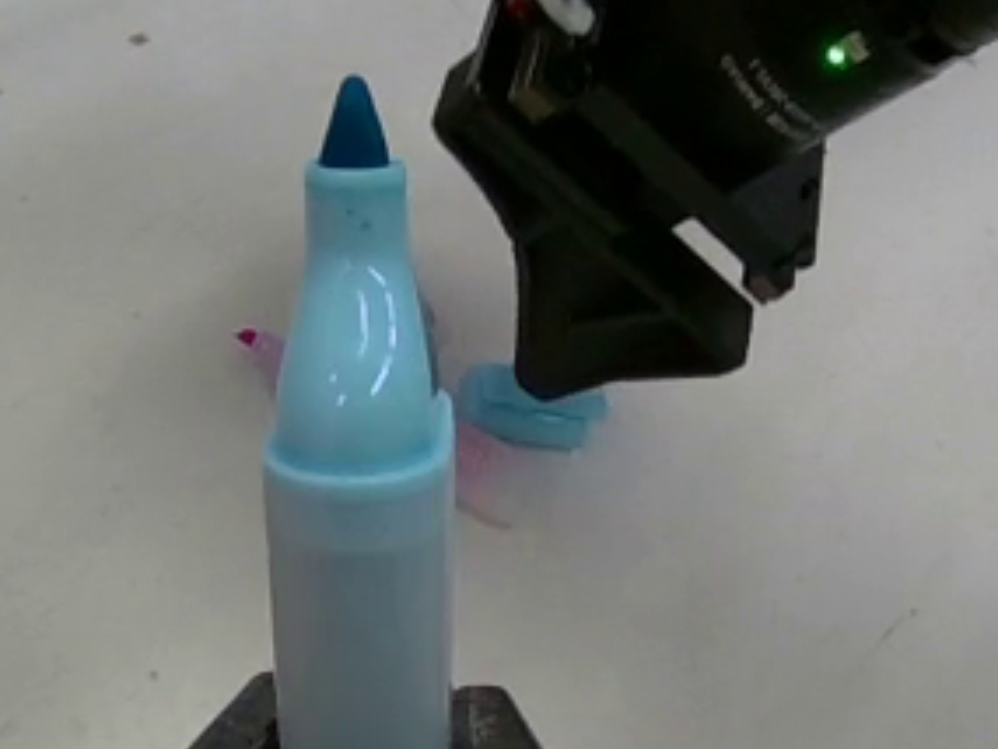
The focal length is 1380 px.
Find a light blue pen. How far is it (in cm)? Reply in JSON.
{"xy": [362, 421], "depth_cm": 9.9}
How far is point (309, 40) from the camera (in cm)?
50.0
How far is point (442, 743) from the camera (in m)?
0.117
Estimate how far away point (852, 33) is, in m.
0.279
